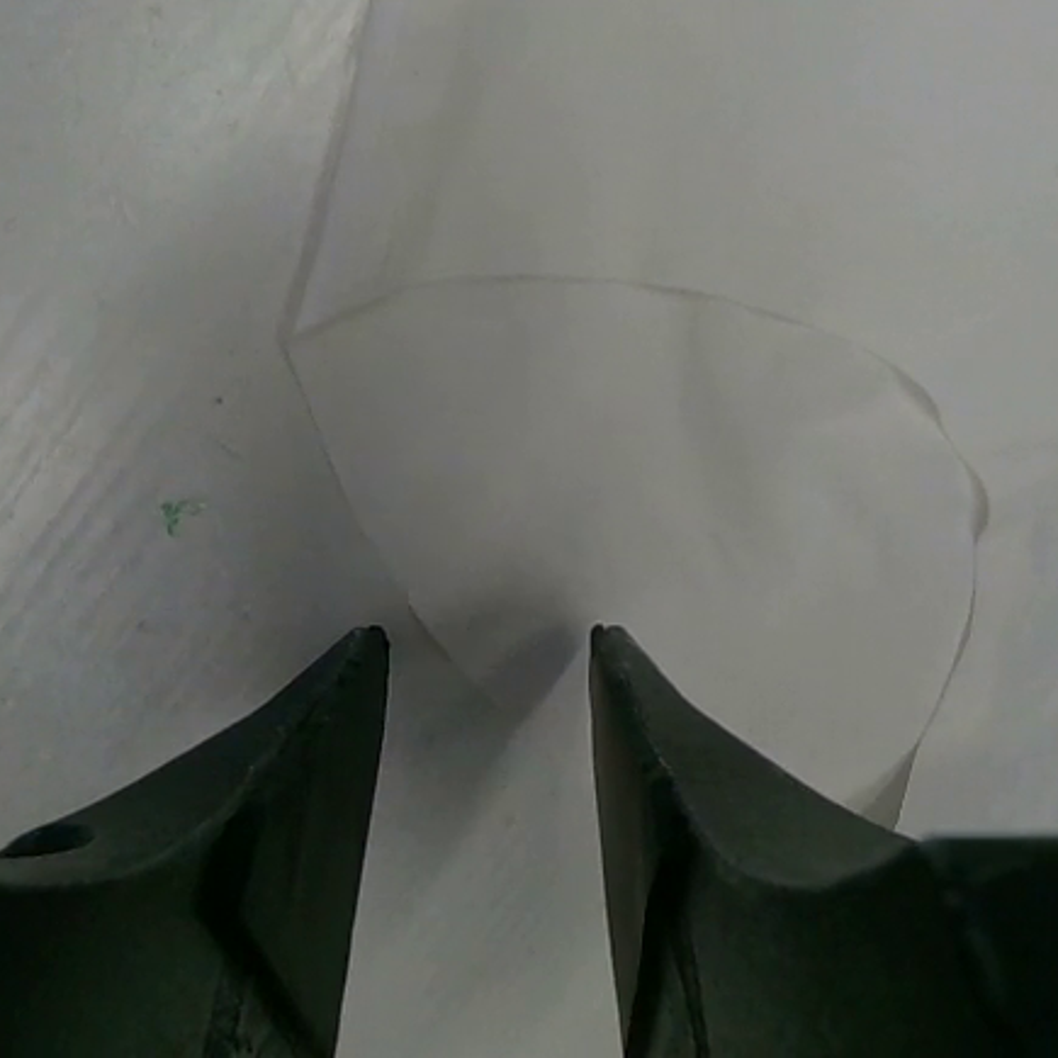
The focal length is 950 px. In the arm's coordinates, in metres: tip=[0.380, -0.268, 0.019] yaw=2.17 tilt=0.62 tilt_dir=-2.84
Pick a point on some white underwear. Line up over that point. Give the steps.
White underwear: at (648, 499)
Going straight down, the gripper lands at: (483, 625)
Gap right in the picture ≈ 0.027 m
Gap up in the picture ≈ 0.020 m
Picture right, in the arm's axes = (cos(yaw), sin(yaw)) = (cos(2.17), sin(2.17)) = (-0.564, 0.826)
Picture up, in the arm's axes = (-sin(yaw), cos(yaw)) = (-0.826, -0.564)
Move = gap right × picture right + gap up × picture up = 0.027 × (-0.564, 0.826) + 0.020 × (-0.826, -0.564) = (-0.032, 0.011) m
Target = tip + move = (0.380, -0.268) + (-0.032, 0.011) = (0.348, -0.257) m
Length of the move = √((-0.032)² + 0.011²) = 0.034 m
Already lined up (within 0.02 m)? 0.034 ≥ 0.02, so no
